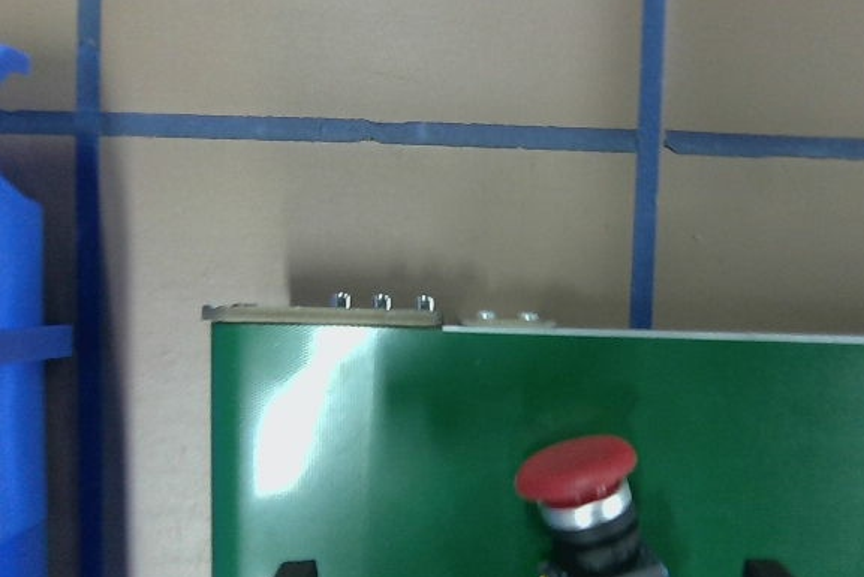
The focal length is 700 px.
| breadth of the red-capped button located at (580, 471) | 1 in |
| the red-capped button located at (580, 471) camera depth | 10 in |
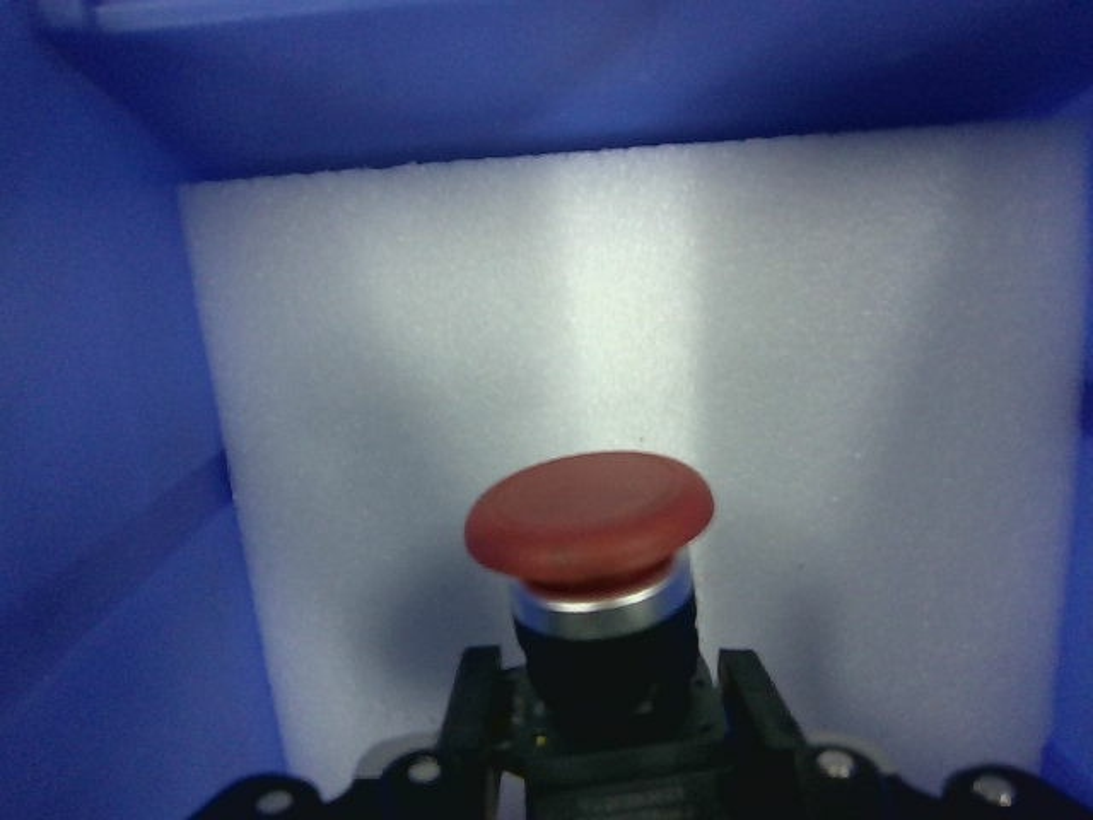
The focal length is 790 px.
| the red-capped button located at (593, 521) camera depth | 5 in |
